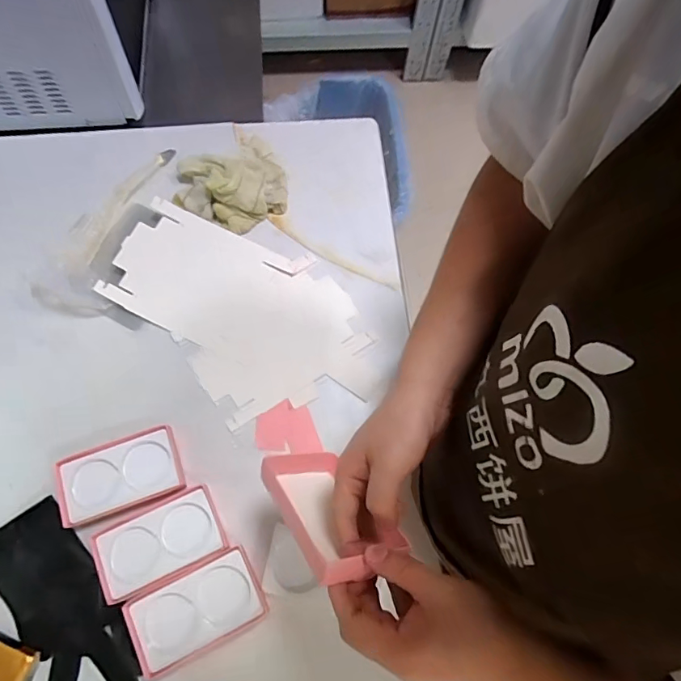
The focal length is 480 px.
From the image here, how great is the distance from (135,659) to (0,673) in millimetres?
139

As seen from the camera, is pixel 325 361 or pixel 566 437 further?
pixel 325 361

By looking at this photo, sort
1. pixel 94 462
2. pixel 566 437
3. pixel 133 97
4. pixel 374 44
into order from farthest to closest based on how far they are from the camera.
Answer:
pixel 374 44 → pixel 133 97 → pixel 94 462 → pixel 566 437

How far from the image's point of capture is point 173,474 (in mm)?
574

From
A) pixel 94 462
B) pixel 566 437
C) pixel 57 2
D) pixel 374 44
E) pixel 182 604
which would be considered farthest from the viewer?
pixel 374 44

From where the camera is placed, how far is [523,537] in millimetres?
298

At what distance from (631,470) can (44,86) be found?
911mm

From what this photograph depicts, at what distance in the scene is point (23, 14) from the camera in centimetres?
64.8

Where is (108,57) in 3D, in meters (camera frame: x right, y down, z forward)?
(-0.351, -0.425, 0.721)

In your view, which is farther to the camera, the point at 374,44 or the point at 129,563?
the point at 374,44

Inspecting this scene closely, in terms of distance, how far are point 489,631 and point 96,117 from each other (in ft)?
2.928

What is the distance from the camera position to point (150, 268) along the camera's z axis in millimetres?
680

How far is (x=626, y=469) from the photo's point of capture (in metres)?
0.229

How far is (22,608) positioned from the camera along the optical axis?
51.0 cm

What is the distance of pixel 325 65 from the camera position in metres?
1.827

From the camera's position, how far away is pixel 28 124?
0.785m

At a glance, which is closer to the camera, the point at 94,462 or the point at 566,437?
the point at 566,437

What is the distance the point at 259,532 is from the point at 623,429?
17.30 inches

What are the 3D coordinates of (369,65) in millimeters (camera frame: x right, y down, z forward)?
(97, -997, 1813)

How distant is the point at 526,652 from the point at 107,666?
1.486 feet

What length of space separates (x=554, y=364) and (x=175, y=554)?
1.546ft

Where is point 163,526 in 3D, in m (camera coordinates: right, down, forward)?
(-0.213, 0.224, 0.545)

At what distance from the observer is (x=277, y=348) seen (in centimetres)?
65.5
